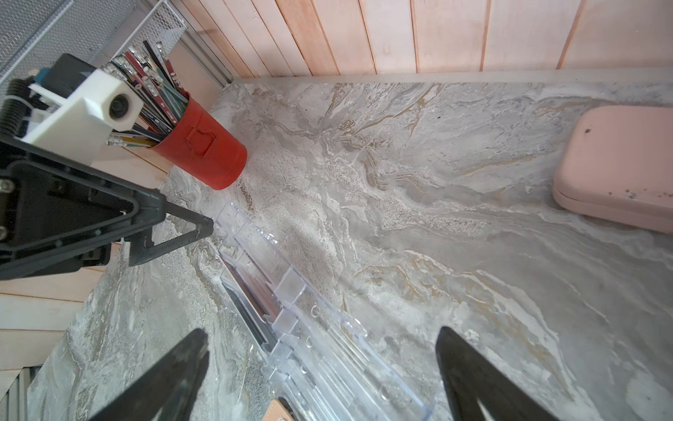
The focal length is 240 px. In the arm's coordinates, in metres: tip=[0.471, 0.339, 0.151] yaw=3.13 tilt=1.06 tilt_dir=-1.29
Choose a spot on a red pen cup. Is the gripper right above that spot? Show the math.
Red pen cup: at (202, 146)
Where the gripper would land: (397, 349)
Gap right in the image ≈ -0.228 m
Gap up in the image ≈ 0.243 m
Image right, in the arm's axes = (cos(yaw), sin(yaw)) = (cos(3.13), sin(3.13)) = (-1.000, 0.012)
Image up, in the arm's axes = (-sin(yaw), cos(yaw)) = (-0.012, -1.000)
Move = gap right × image right + gap up × image up = -0.228 × (-1.000, 0.012) + 0.243 × (-0.012, -1.000) = (0.225, -0.246) m
New position = tip + move = (0.471, 0.339) + (0.225, -0.246) = (0.696, 0.093) m
Length of the move = √(0.225² + (-0.246)²) = 0.333 m
Lined up (within 0.02 m)? 0.333 ≥ 0.02, so no
